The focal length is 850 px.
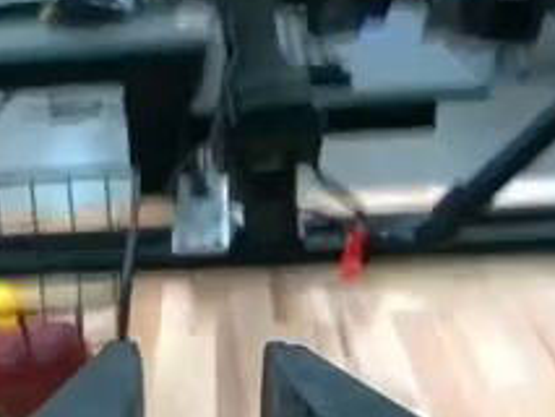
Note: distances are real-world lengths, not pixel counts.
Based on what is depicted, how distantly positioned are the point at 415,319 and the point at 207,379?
17.1 cm

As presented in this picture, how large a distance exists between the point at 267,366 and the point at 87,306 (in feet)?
1.935

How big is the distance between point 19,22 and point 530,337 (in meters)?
0.855

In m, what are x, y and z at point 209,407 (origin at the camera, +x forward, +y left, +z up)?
(0.545, 0.045, -0.129)

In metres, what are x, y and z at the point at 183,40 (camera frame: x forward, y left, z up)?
(1.016, 0.116, 0.202)

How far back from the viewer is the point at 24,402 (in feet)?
1.585

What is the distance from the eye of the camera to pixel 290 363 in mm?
99

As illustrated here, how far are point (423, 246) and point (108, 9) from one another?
60.8cm

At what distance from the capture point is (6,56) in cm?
101.3

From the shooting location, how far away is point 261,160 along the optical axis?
0.695m

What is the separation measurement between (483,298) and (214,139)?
0.834ft

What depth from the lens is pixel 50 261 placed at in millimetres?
726

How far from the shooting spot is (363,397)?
0.295ft

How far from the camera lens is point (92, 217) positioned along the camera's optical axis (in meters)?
0.821

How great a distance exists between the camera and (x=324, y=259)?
2.443 ft

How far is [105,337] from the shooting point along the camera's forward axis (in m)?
0.622

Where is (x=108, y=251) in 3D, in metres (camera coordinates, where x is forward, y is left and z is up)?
(0.741, 0.152, -0.038)

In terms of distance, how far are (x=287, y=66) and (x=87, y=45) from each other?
0.404 meters
